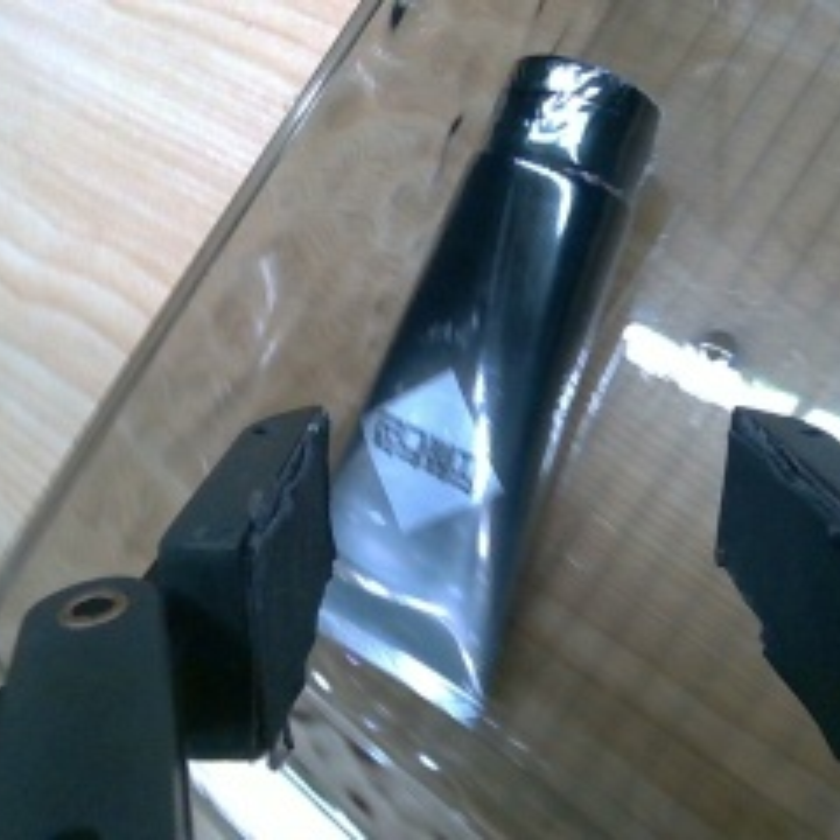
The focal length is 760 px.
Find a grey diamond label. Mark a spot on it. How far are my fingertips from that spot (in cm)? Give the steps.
Where the fingertips would meet: pixel (521, 463), depth ≈ 11.2 cm
Grey diamond label: pixel (428, 442), depth ≈ 17.0 cm
Ahead = object depth - fingertip depth = 17.0 - 11.2 = 5.8 cm
Right of the fingertips ≈ -1.6 cm
Down from the fingertips ≈ -0.1 cm
Straight-line distance = √(ahead² + right² + down²) = √(5.8² + (-1.6)² + (-0.1)²) = 6.0 cm
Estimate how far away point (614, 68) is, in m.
0.198
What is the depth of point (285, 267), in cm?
15.7
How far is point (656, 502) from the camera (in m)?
0.177
